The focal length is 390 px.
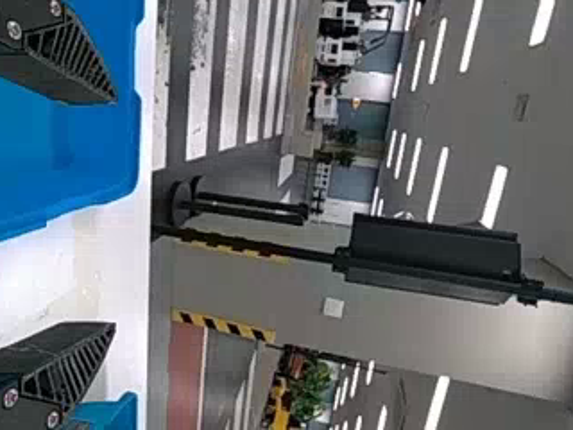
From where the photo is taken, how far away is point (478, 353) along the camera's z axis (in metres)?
2.528

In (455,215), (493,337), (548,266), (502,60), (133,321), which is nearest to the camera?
(133,321)

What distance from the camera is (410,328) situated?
2.567 meters

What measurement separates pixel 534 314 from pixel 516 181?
181.6 cm

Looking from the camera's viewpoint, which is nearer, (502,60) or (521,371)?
(521,371)

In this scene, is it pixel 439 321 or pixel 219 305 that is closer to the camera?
pixel 439 321

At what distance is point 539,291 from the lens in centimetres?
164.1

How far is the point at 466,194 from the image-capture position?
509.8 centimetres

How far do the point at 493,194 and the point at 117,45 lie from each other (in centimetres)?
448.3

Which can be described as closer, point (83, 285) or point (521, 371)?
point (83, 285)

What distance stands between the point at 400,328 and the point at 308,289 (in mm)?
636

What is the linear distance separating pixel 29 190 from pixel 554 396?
3094 mm

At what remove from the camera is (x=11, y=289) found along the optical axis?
389mm

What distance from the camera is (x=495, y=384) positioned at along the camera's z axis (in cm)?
256.5

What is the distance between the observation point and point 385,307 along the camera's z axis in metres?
2.559

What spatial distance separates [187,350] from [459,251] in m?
2.492

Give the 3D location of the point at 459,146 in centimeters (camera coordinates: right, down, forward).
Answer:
(241.4, -97.2, 563.6)

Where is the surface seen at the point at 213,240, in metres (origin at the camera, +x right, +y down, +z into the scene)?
(-0.348, 0.124, 1.829)

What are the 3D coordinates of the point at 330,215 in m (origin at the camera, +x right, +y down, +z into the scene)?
(1.312, 0.027, 12.017)

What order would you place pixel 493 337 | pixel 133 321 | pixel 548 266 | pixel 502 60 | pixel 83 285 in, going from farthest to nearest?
pixel 502 60
pixel 548 266
pixel 493 337
pixel 133 321
pixel 83 285

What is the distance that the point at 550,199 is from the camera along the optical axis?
3.218 m

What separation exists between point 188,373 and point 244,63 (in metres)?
2.979

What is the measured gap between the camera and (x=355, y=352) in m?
2.675
